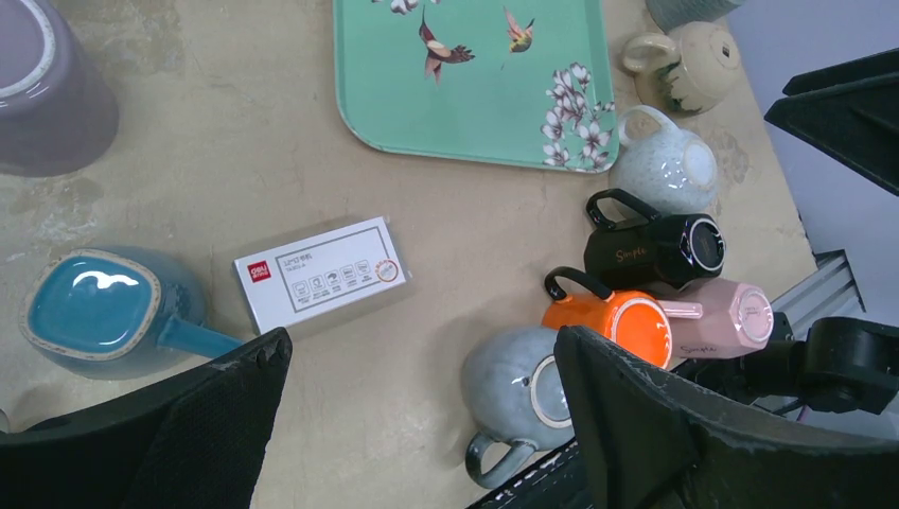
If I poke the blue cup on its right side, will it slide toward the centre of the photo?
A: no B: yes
A
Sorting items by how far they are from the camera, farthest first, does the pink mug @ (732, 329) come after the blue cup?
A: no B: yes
A
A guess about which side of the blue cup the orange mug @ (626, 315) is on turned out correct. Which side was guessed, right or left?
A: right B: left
A
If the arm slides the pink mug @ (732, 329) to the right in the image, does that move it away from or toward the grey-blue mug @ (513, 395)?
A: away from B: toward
A
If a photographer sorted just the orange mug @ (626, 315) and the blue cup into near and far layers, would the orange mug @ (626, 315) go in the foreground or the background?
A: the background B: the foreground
A
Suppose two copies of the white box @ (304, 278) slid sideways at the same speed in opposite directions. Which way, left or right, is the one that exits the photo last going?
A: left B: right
B
